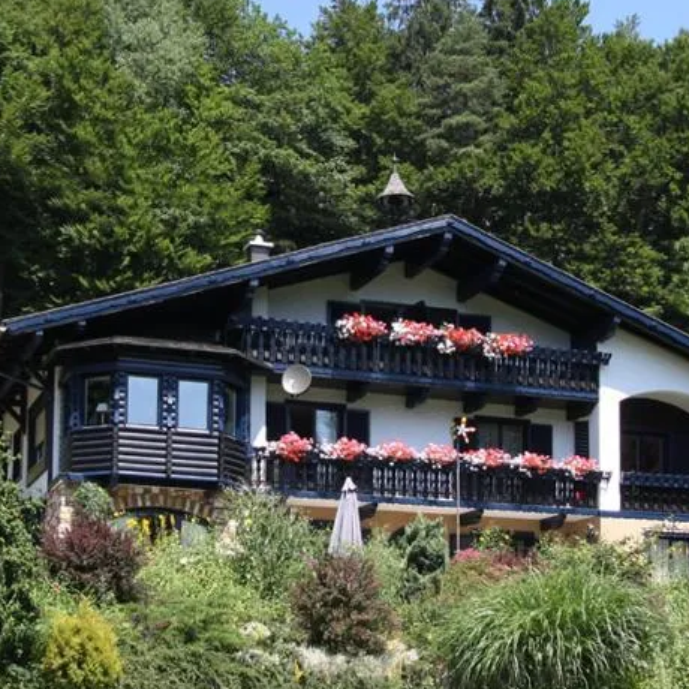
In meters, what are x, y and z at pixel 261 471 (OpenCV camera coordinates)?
(-1.50, 2.28, 35.23)

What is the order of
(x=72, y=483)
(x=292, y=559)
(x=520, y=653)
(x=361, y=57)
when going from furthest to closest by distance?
(x=361, y=57) > (x=72, y=483) > (x=292, y=559) > (x=520, y=653)

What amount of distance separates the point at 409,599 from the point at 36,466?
40.1 ft

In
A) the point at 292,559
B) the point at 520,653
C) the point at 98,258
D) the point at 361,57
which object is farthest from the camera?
the point at 361,57

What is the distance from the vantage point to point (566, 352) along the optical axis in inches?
1500

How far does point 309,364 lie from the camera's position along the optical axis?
36.1m

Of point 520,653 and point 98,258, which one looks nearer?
point 520,653

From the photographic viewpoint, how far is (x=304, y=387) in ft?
116

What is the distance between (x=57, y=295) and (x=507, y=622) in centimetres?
3880

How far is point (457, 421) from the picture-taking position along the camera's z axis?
3819 cm

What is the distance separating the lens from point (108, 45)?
68578 millimetres

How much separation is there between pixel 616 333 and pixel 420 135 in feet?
99.7

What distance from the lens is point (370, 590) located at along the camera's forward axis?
2355 cm

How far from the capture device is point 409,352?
3702 cm

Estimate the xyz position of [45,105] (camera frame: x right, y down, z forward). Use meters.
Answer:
(-9.22, -7.37, 60.54)

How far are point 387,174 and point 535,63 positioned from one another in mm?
8397

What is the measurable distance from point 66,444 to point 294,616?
11048 millimetres

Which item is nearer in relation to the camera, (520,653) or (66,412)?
(520,653)

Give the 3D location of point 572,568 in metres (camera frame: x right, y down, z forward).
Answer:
(2.66, 2.61, 22.79)

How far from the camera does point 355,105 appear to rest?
6879cm

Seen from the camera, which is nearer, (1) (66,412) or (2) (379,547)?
(2) (379,547)

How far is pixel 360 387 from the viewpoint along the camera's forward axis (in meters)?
37.0

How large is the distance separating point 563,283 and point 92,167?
82.1 feet
